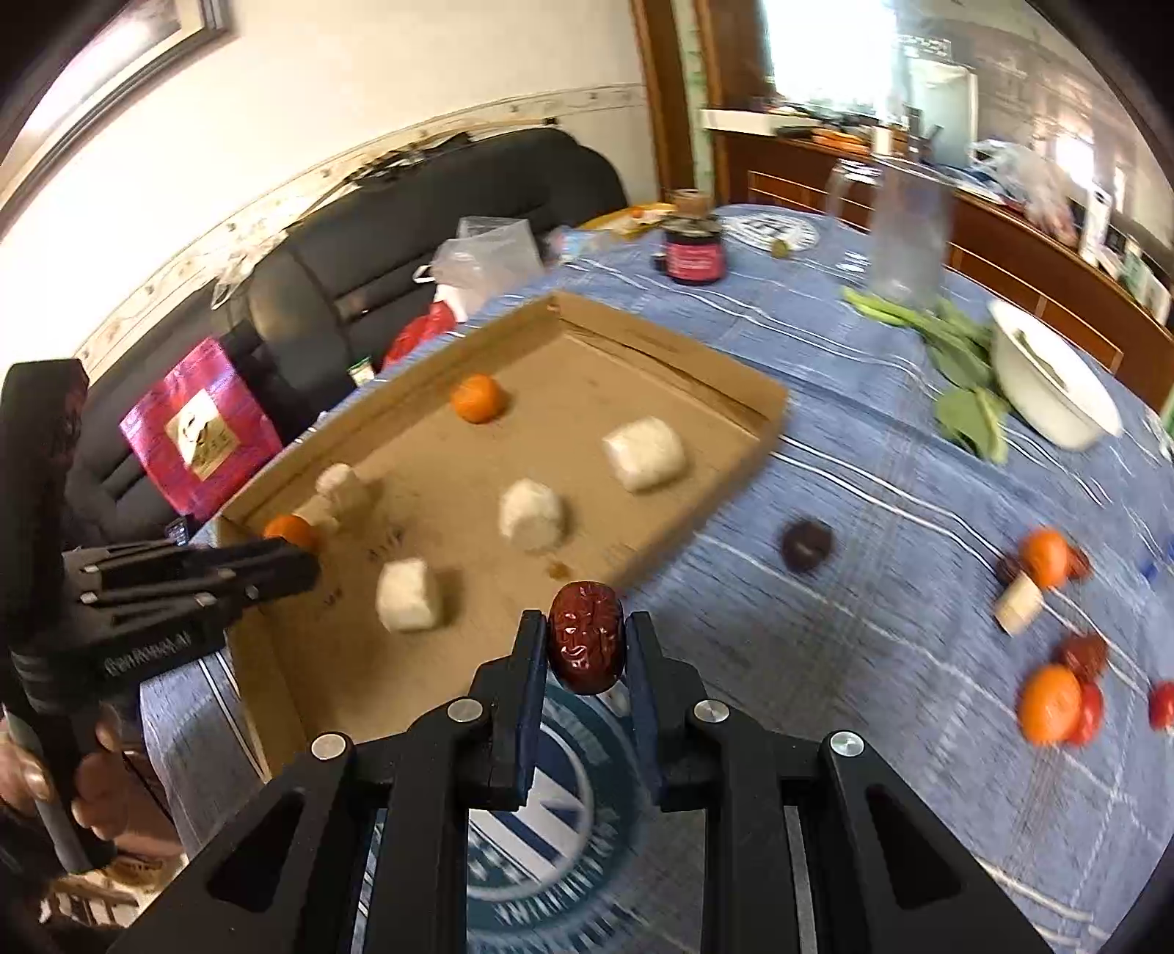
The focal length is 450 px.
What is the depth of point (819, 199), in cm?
73.8
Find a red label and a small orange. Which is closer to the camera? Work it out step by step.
Red label: at (698, 263), depth: about 35.5 cm
Small orange: at (478, 398), depth: about 26.8 cm
Compare the depths: 26.8 < 35.5
Closer: small orange
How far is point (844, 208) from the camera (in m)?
0.691
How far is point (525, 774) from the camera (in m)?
0.066
